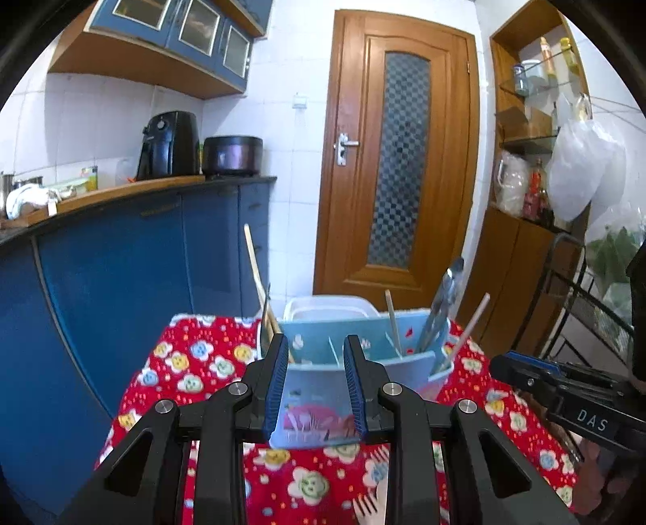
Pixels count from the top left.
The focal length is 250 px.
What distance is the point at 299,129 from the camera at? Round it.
120 centimetres

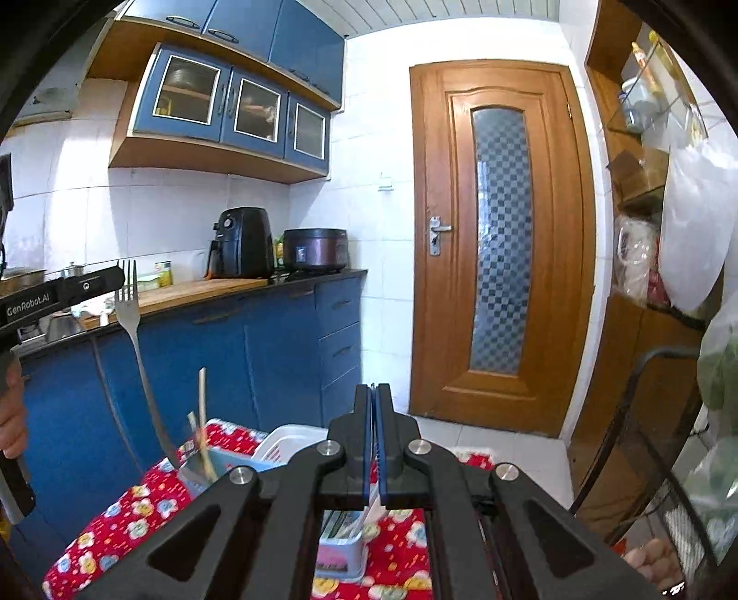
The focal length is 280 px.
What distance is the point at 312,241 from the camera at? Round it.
121 centimetres

